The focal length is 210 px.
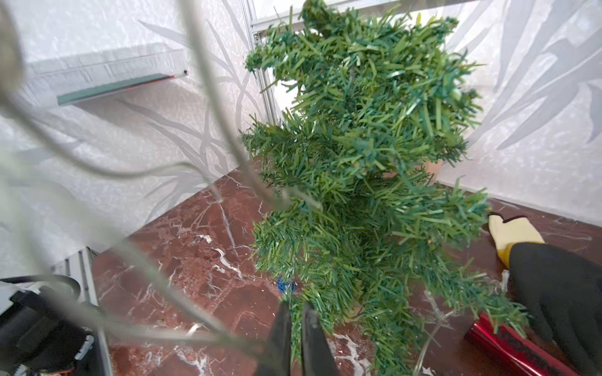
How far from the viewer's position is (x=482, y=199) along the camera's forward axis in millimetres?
136

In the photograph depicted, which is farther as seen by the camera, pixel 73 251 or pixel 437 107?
pixel 73 251

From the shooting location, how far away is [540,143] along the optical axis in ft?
1.363

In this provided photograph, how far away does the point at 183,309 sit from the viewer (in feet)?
1.324

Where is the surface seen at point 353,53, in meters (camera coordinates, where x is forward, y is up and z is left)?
(0.154, 0.092, -0.043)

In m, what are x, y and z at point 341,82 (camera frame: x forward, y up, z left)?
(0.161, 0.076, -0.037)

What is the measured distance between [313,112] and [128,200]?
0.699 metres

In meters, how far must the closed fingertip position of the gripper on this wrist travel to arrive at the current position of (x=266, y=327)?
0.310

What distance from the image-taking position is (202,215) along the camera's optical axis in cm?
61.4

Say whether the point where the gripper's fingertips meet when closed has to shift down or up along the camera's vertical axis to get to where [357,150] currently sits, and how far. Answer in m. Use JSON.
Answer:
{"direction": "up", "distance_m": 0.072}

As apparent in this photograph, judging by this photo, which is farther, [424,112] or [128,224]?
[128,224]

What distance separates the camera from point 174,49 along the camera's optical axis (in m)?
0.613

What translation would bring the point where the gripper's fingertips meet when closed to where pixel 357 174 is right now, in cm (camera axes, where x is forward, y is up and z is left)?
(2.4, 5.9, -3.5)

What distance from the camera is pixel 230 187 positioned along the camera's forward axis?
70.1 centimetres

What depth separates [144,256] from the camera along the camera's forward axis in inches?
20.75

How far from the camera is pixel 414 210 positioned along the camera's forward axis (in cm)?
14.5

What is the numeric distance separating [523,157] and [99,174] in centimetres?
102.0

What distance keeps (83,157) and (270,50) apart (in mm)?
652

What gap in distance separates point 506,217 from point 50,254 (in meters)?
1.083

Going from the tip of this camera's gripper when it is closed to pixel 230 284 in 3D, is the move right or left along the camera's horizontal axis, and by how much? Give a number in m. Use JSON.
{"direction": "left", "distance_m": 0.128}

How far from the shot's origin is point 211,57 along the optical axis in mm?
688

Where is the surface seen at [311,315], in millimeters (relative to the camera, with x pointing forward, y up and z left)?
(83, -46, -7)

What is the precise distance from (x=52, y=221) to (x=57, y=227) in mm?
21

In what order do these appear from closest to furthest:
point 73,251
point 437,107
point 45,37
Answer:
point 437,107
point 45,37
point 73,251

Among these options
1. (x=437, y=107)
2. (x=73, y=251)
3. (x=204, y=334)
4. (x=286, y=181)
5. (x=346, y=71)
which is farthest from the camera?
(x=73, y=251)

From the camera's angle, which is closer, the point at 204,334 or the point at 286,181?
the point at 286,181
